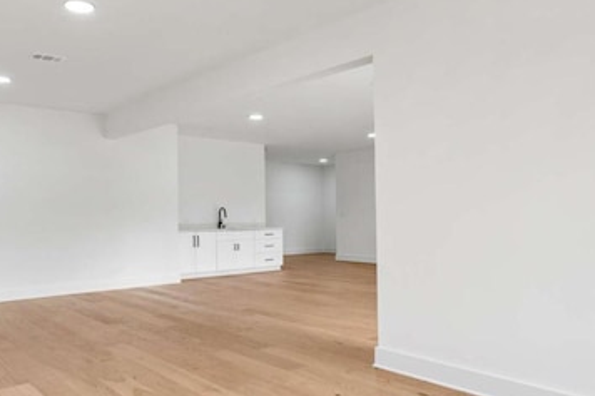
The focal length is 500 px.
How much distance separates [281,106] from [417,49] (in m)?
3.45

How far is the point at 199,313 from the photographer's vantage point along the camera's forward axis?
5.27 m

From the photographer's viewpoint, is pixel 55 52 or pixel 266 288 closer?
pixel 55 52

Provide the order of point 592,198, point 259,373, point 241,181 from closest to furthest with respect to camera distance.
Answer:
point 592,198
point 259,373
point 241,181

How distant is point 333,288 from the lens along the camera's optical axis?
727 cm

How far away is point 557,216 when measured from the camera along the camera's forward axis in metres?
2.65

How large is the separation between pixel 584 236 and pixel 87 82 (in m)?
4.70

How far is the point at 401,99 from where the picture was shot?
336cm

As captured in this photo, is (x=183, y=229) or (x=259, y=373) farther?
(x=183, y=229)

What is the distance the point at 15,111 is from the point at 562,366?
6.42 metres

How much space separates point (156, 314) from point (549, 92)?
4082 millimetres

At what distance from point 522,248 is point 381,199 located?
3.18 ft

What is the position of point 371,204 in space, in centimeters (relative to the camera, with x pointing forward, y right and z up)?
(1103, 157, -18)

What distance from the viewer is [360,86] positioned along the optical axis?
574 centimetres

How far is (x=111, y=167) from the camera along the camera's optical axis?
7.06 metres

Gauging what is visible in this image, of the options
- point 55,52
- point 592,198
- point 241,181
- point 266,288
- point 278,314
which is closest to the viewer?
point 592,198

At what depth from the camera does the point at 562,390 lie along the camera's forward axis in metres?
2.57

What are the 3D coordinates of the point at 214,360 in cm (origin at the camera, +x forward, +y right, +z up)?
(352, -61, -119)

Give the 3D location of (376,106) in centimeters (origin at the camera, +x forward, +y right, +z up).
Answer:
(351, 52, 61)

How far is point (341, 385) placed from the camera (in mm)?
3013

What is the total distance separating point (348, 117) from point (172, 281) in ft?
11.9

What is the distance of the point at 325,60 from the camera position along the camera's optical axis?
3.78m

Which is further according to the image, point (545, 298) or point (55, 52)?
point (55, 52)
